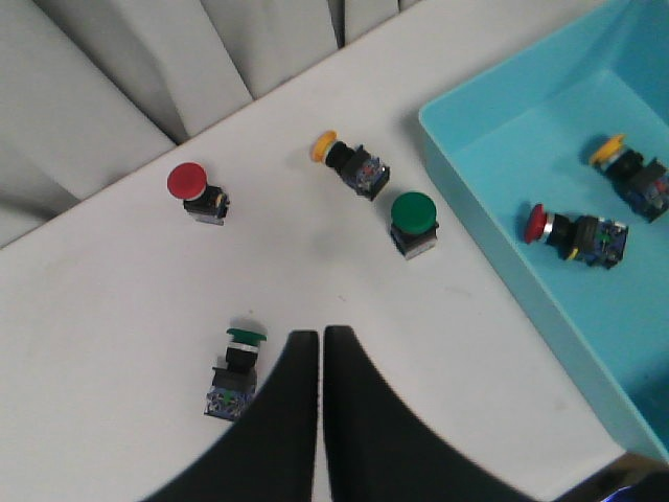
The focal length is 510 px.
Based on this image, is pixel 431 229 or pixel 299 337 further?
pixel 431 229

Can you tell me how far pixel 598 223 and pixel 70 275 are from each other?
1.719 feet

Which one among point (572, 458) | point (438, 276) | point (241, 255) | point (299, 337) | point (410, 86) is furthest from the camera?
point (410, 86)

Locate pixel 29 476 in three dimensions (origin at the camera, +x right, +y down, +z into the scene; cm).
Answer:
(-28.7, 23.4, 48.4)

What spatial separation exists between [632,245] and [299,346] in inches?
17.66

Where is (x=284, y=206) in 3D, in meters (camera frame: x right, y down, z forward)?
(-0.053, -0.023, 0.542)

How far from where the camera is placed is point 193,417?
475mm

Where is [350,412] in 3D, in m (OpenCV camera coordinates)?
(0.002, 0.028, 0.078)

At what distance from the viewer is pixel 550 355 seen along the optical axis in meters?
0.445

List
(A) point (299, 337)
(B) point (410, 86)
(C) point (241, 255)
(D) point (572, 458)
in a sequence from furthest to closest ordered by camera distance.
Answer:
(B) point (410, 86) → (C) point (241, 255) → (D) point (572, 458) → (A) point (299, 337)

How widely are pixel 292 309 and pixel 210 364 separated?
0.093m

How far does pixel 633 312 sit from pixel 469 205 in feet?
0.551

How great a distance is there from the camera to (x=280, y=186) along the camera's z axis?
1.812ft

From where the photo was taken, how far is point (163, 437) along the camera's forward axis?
1.554 ft

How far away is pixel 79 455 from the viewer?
0.483 meters

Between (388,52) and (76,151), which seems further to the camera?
(388,52)

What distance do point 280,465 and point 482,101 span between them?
45.5 cm

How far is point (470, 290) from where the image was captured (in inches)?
18.82

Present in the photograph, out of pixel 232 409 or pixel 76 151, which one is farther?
pixel 76 151

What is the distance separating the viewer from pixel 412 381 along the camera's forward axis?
455mm

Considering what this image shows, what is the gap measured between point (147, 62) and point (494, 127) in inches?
13.41

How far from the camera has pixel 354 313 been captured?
487mm

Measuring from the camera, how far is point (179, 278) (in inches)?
20.88
